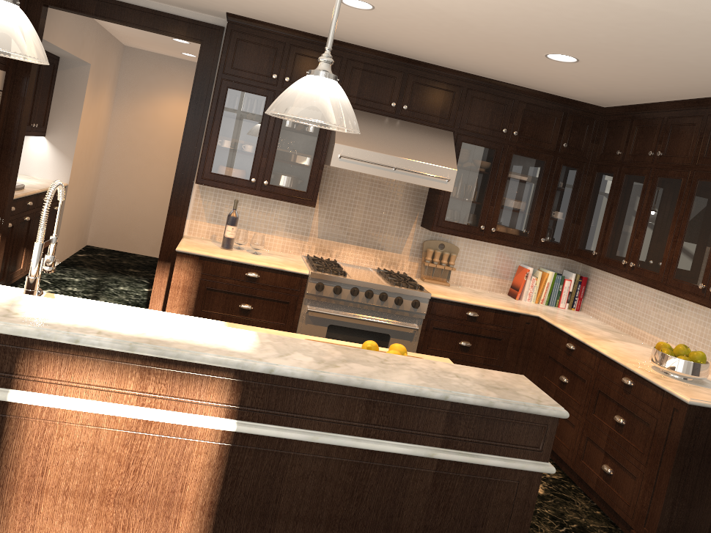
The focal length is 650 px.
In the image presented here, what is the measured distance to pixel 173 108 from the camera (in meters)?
8.17

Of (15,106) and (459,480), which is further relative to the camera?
(15,106)

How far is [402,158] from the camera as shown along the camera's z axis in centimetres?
462

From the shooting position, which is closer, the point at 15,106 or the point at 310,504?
the point at 310,504

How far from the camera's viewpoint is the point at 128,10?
15.3 feet

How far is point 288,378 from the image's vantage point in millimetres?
1931

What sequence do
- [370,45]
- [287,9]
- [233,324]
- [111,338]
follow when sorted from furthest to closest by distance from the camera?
[370,45], [287,9], [233,324], [111,338]

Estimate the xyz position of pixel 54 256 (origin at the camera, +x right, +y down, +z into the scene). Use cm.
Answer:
(-109, -4, 234)

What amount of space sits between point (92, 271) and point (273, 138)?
336 cm

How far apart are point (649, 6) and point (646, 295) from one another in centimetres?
271

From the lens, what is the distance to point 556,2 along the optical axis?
2759 millimetres

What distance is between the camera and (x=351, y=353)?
218 cm

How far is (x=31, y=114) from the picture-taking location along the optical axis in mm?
5977

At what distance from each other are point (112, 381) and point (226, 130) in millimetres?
3114

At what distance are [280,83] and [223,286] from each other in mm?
1527

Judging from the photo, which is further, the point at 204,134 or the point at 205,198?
the point at 205,198

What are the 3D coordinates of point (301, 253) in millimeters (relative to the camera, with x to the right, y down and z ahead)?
(-435, -108, 5227)

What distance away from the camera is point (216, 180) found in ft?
15.5

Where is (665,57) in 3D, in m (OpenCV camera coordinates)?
(1.61, -1.08, 3.28)

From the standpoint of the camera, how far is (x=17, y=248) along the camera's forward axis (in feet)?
18.3

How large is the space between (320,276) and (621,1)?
268cm

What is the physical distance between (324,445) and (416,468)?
0.30m

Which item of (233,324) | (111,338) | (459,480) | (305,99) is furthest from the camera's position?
(233,324)
